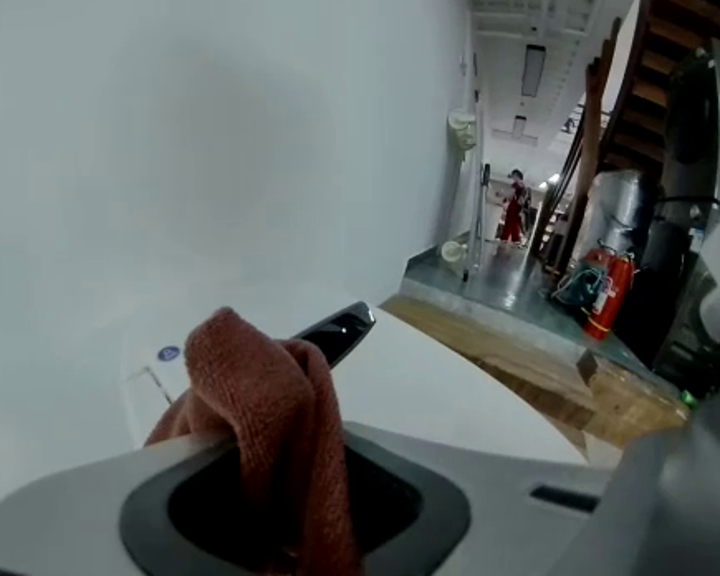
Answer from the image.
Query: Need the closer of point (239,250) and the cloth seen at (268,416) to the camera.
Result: The cloth seen at (268,416).
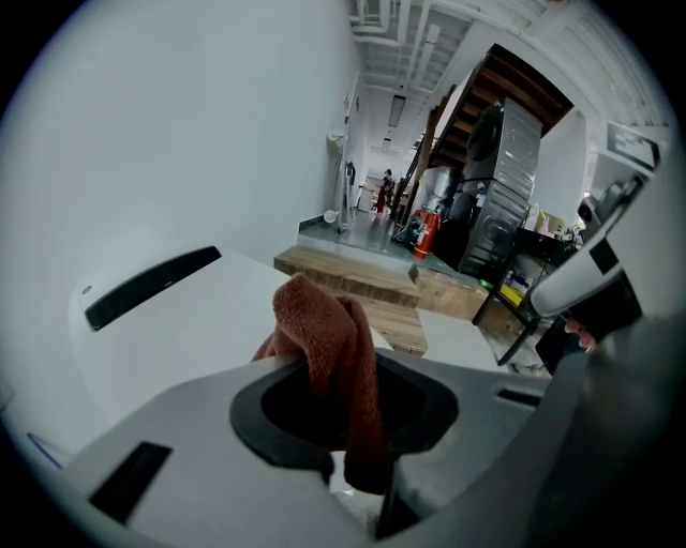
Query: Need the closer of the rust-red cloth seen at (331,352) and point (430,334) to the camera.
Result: The rust-red cloth seen at (331,352).
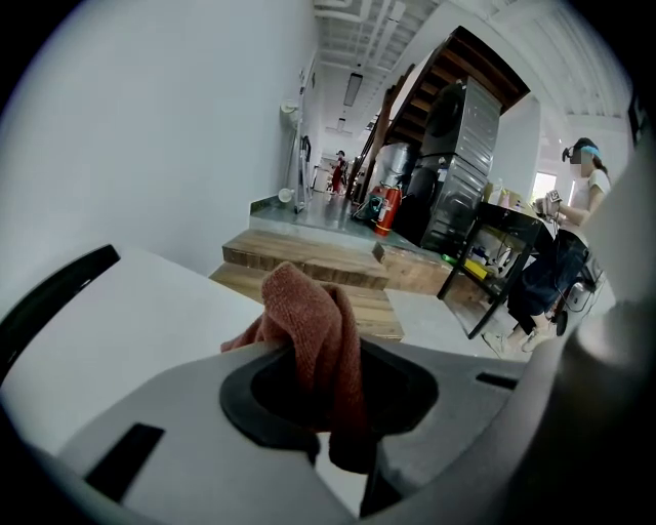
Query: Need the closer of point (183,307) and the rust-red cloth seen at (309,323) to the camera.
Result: The rust-red cloth seen at (309,323).
